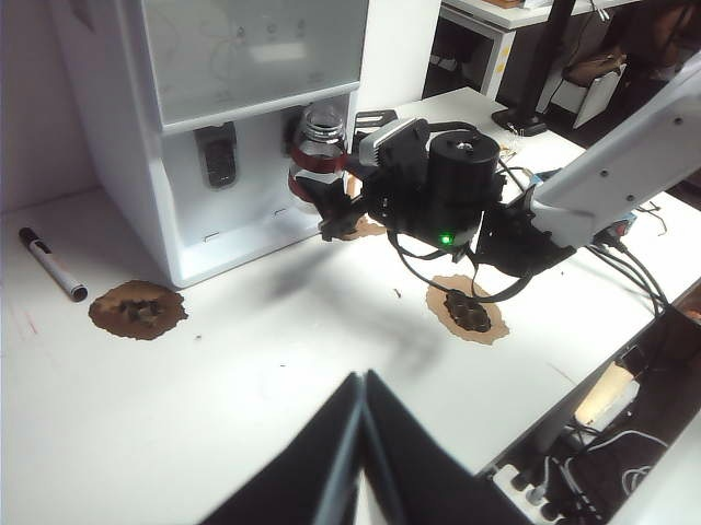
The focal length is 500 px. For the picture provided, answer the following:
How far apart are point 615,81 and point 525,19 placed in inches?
48.76

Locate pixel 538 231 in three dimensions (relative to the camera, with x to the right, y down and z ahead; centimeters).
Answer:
(15.1, -2.8, 42.2)

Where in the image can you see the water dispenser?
(253, 45)

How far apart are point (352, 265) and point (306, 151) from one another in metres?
0.17

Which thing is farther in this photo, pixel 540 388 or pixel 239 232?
pixel 239 232

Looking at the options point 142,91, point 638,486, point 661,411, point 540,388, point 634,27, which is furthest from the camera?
point 634,27

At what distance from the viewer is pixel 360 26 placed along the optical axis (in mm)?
504

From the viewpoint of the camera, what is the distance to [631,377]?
1.35 metres

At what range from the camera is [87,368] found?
51.4 centimetres

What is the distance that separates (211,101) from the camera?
453mm

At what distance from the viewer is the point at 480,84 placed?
7.532 feet

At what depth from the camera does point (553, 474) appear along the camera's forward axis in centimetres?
120.8

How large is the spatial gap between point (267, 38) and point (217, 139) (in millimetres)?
110

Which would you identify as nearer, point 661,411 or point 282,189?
point 282,189

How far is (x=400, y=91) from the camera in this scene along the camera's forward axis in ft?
3.25

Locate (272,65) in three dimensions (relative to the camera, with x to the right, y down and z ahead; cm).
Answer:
(-8.3, -18.8, 46.8)

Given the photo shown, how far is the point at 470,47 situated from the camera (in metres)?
2.33

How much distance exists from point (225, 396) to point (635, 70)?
104.71 inches
